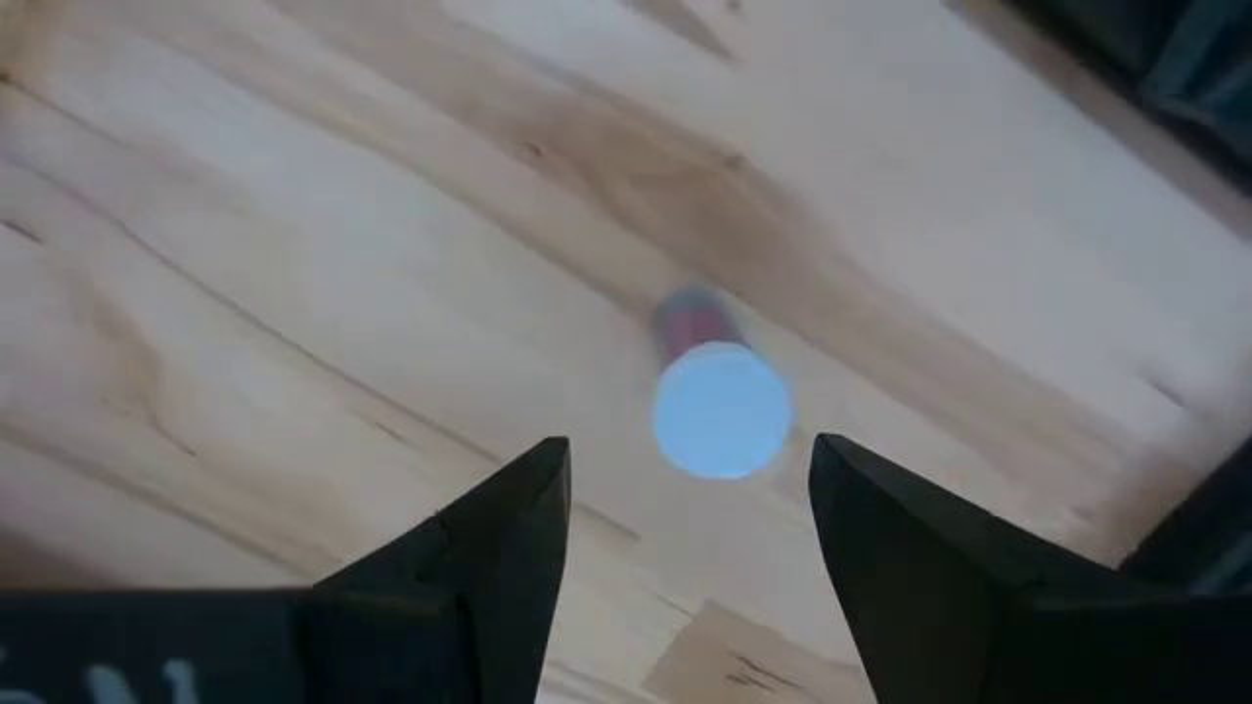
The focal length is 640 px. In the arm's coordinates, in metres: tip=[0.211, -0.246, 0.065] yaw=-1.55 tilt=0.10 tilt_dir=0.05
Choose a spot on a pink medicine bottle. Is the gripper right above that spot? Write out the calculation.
Pink medicine bottle: pixel (722, 407)
Going straight down, the gripper lands at: (691, 431)
Gap right in the image: about 0.006 m
Gap up in the image: about 0.005 m
Image right, in the arm's axes = (cos(yaw), sin(yaw)) = (cos(-1.55), sin(-1.55)) = (0.021, -1.000)
Image up, in the arm's axes = (-sin(yaw), cos(yaw)) = (1.000, 0.021)
Move = gap right * image right + gap up * image up = 0.006 * (0.021, -1.000) + 0.005 * (1.000, 0.021) = (0.005, -0.006) m
Target = tip + move = (0.211, -0.246) + (0.005, -0.006) = (0.216, -0.252) m
Length of the move = sqrt(0.005^2 + (-0.006)^2) = 0.008 m
Lined up (within 0.02 m)? 0.008 < 0.02, so yes
